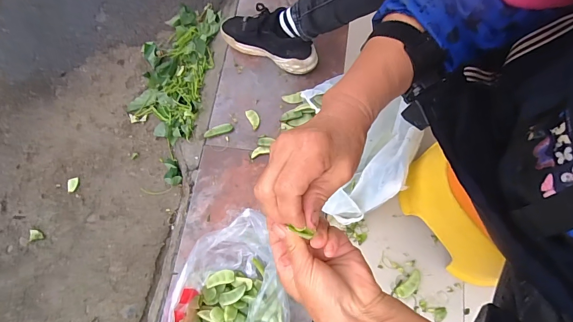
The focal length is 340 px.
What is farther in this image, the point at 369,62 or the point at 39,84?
the point at 39,84

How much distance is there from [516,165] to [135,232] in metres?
0.78

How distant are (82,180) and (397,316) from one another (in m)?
0.85

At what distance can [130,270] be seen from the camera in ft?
2.57

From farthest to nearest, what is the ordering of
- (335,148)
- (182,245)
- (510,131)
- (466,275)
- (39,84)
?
(39,84) → (182,245) → (466,275) → (510,131) → (335,148)

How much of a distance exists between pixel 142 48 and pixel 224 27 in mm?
280

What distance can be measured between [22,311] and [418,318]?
2.875 ft

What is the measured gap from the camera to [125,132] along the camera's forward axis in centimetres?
90.5

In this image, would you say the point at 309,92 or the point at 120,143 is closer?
the point at 309,92

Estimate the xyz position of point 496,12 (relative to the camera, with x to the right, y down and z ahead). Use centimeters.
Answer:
(17.9, -12.7, 28.7)

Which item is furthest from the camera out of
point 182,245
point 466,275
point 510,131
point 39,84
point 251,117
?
point 39,84

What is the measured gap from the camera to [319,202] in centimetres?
27.6

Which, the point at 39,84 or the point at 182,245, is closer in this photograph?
the point at 182,245

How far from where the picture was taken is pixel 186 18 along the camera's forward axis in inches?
38.86

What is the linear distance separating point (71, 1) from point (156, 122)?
52.8 cm

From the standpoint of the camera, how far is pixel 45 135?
0.91 meters

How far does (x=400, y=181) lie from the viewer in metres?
0.61

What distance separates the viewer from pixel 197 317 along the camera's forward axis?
63.1 centimetres

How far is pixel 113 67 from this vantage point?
0.97 meters

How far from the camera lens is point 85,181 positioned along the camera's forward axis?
0.86m

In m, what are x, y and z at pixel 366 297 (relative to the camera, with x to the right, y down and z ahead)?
(0.066, 0.113, 0.278)

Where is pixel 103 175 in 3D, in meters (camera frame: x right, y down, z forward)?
(-0.469, 0.037, 0.865)

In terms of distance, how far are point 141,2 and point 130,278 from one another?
0.81m
